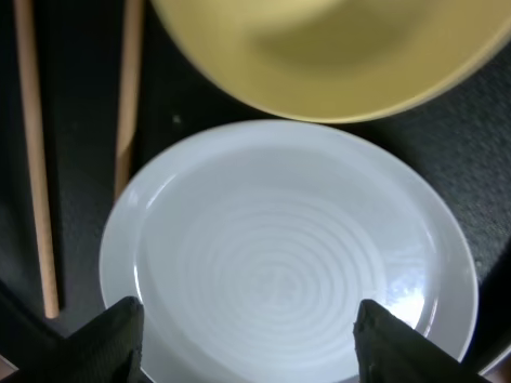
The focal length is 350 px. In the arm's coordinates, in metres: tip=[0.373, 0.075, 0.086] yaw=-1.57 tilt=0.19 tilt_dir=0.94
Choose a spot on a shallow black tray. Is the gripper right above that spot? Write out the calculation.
Shallow black tray: at (492, 141)
Going straight down, the gripper lands at: (275, 203)
Offset right in the image ≈ 0.094 m
Offset up in the image ≈ 0.035 m
Image right, in the arm's axes = (cos(yaw), sin(yaw)) = (cos(-1.57), sin(-1.57)) = (0.001, -1.000)
Image up, in the arm's axes = (-sin(yaw), cos(yaw)) = (1.000, 0.001)
Move = offset right × image right + offset up × image up = 0.094 × (0.001, -1.000) + 0.035 × (1.000, 0.001) = (0.035, -0.094) m
New position = tip + move = (0.373, 0.075) + (0.035, -0.094) = (0.408, -0.019) m
Length of the move = √(0.035² + (-0.094)²) = 0.100 m
Lined up (within 0.02 m)? 0.100 ≥ 0.02, so no
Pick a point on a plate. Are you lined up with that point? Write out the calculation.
Plate: at (277, 224)
Going straight down, the gripper lands at: (275, 203)
Offset right in the image ≈ 0.002 m
Offset up in the image ≈ -0.012 m
Image right, in the arm's axes = (cos(yaw), sin(yaw)) = (cos(-1.57), sin(-1.57)) = (0.001, -1.000)
Image up, in the arm's axes = (-sin(yaw), cos(yaw)) = (1.000, 0.001)
Move = offset right × image right + offset up × image up = 0.002 × (0.001, -1.000) + (-0.012) × (1.000, 0.001) = (-0.012, -0.002) m
New position = tip + move = (0.373, 0.075) + (-0.012, -0.002) = (0.361, 0.073) m
Length of the move = √((-0.012)² + (-0.002)²) = 0.012 m
Lined up (within 0.02 m)? 0.012 < 0.02, so yes
